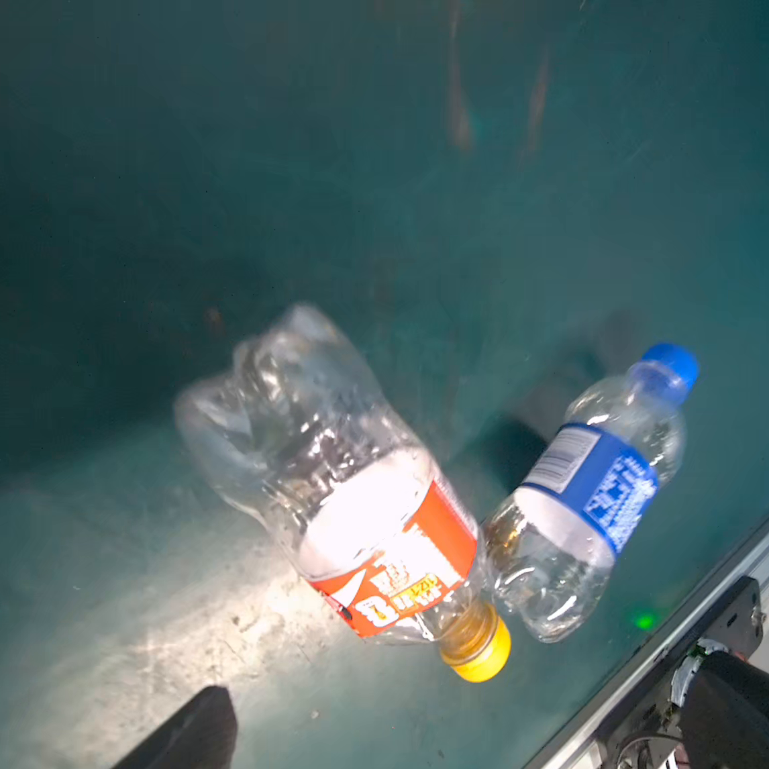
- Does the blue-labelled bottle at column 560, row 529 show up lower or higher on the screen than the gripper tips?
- Higher.
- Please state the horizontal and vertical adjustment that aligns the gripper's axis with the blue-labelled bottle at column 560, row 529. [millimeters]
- Right by 52 millimeters, down by 39 millimeters.
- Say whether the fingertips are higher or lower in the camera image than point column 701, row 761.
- Higher.
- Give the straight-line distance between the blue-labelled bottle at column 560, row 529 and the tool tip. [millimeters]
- Approximately 123 millimeters.
